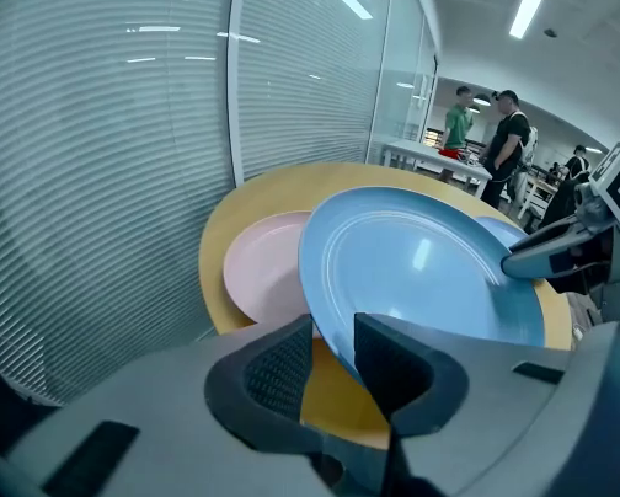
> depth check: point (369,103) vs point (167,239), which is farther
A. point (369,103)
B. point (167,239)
A.
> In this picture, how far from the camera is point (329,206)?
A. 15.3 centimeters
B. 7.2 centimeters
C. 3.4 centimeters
A.
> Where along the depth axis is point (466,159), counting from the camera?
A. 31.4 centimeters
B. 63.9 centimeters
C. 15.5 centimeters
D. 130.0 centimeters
D.
